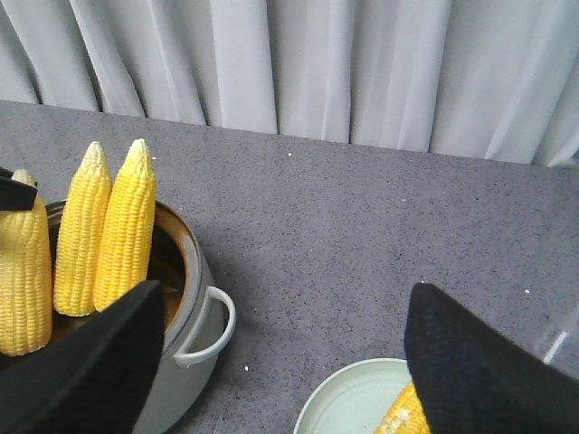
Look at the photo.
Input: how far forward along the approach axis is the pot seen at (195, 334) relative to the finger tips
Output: 217 millimetres.
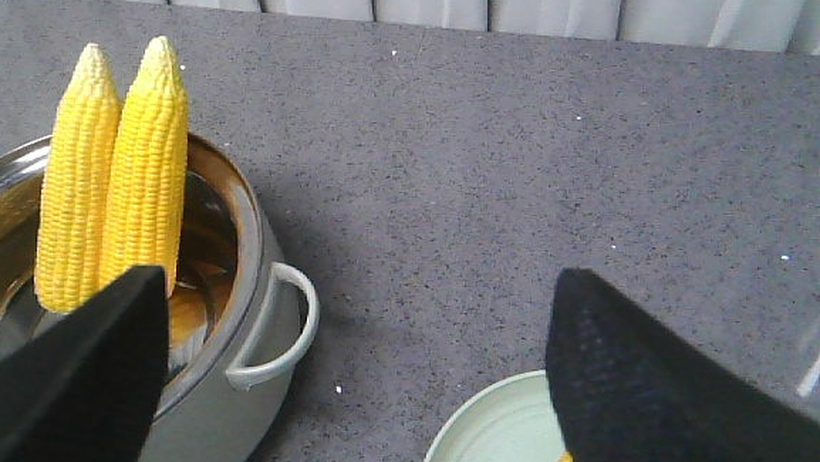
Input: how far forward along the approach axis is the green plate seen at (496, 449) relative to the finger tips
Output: 234 millimetres.
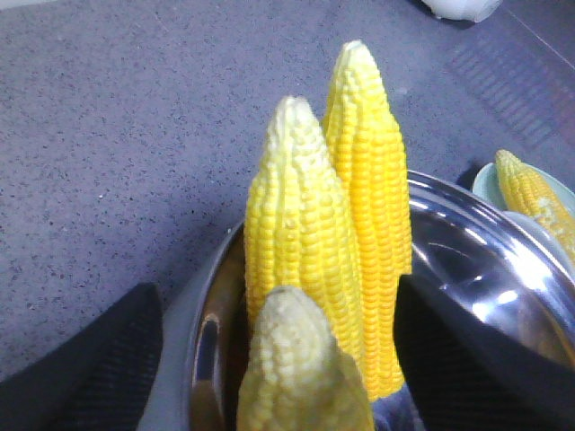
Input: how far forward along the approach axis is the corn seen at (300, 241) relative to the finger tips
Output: 38 millimetres.
